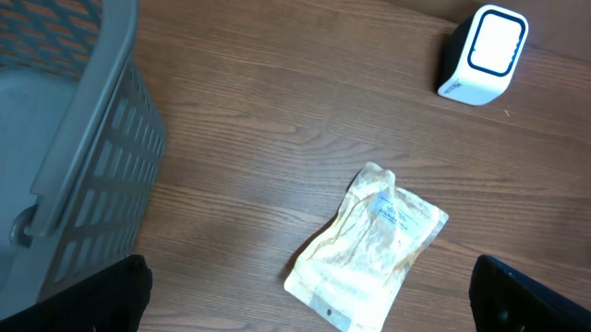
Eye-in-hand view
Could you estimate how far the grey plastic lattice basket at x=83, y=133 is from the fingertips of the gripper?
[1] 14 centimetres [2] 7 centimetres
[1] 14 centimetres
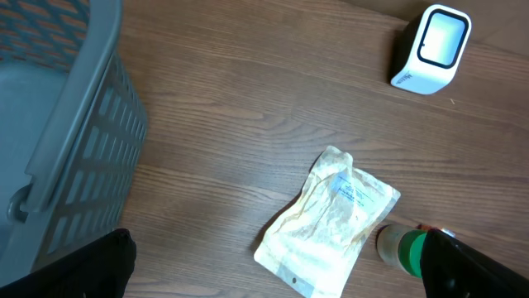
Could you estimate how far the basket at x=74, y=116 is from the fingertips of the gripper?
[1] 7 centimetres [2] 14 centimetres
[2] 14 centimetres
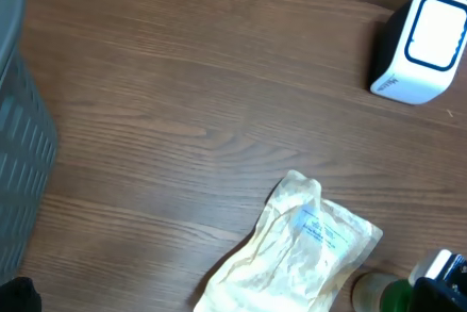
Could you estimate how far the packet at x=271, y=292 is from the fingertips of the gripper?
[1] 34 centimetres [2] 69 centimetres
[1] 34 centimetres
